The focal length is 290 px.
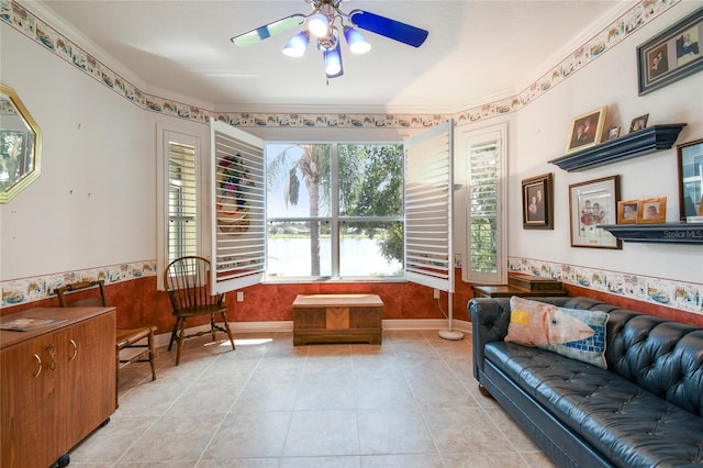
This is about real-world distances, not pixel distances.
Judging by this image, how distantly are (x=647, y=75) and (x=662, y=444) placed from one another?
2163 millimetres

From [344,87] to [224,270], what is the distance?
2.45 metres

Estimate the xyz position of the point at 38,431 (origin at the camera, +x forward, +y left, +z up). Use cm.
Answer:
(152, 162, -102)

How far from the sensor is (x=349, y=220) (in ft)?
13.0

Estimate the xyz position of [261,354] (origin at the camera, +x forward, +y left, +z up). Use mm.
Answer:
(3127, 952, -1279)

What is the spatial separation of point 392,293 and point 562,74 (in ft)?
9.54

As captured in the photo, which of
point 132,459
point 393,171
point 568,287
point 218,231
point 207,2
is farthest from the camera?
point 393,171

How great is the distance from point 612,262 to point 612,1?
6.21 ft

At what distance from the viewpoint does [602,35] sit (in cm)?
230

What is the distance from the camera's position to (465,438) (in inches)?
72.7

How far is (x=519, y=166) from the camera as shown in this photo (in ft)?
10.8

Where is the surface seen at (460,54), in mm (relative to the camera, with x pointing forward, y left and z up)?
(2709, -1007, 1655)

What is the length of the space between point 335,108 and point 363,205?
1311 millimetres

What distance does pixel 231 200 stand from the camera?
11.3 ft

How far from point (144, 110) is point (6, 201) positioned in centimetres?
180

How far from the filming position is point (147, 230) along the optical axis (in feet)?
10.6

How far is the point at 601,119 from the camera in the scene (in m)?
2.23

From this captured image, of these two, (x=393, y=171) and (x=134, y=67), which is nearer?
(x=134, y=67)

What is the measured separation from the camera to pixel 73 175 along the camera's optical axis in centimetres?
237

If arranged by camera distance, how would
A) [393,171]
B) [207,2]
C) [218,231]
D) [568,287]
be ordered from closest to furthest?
[207,2]
[568,287]
[218,231]
[393,171]

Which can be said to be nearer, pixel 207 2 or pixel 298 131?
pixel 207 2

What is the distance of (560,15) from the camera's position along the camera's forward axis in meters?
2.26

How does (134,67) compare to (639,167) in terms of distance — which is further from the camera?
(134,67)
